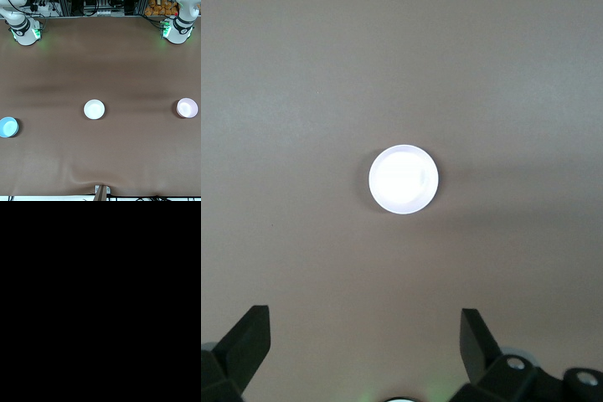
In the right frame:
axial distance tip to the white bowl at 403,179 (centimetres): 44
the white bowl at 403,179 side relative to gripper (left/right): right
